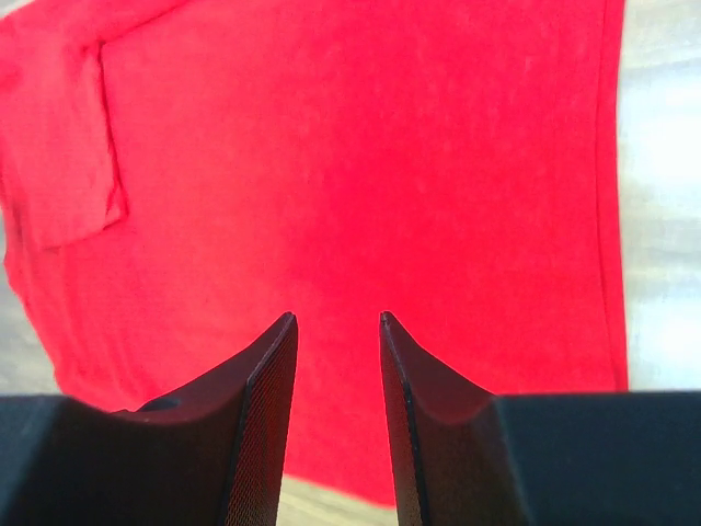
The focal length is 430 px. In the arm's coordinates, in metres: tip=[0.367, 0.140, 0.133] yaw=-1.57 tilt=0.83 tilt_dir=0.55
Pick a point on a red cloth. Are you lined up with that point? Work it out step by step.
Red cloth: pixel (220, 164)
Where the gripper would land, going straight down: (442, 265)
Gap right in the picture ~ -0.170 m
Gap up in the picture ~ 0.061 m
Picture right, in the arm's axes = (cos(yaw), sin(yaw)) = (cos(-1.57), sin(-1.57)) = (0.001, -1.000)
Picture up, in the arm's axes = (-sin(yaw), cos(yaw)) = (1.000, 0.001)
Move = gap right * picture right + gap up * picture up = -0.170 * (0.001, -1.000) + 0.061 * (1.000, 0.001) = (0.061, 0.170) m
Target = tip + move = (0.367, 0.140) + (0.061, 0.170) = (0.428, 0.310) m
Distance to move = sqrt(0.061**2 + 0.170**2) = 0.181 m
Lined up (within 0.02 m)? 0.181 >= 0.02, so no
